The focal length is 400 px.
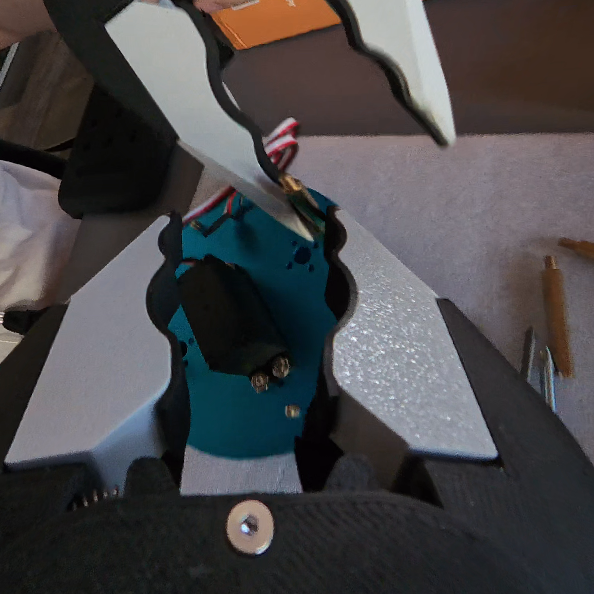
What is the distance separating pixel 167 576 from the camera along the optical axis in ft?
0.161

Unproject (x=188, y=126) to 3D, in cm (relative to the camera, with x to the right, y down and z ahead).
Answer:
(-3.7, -5.8, 12.7)

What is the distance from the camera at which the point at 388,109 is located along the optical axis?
0.220m

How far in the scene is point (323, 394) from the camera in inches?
3.05

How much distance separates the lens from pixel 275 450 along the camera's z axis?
0.156m

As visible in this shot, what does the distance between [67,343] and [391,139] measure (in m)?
0.190

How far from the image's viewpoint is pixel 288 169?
23.1 centimetres

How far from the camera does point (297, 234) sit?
0.172 meters

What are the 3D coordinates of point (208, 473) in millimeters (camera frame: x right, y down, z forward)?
(-45, 85, 207)

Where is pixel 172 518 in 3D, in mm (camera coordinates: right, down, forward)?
(-16, 28, 54)

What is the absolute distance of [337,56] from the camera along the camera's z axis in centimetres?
24.2

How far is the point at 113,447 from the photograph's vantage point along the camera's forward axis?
2.55 inches

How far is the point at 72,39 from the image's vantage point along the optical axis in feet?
0.364
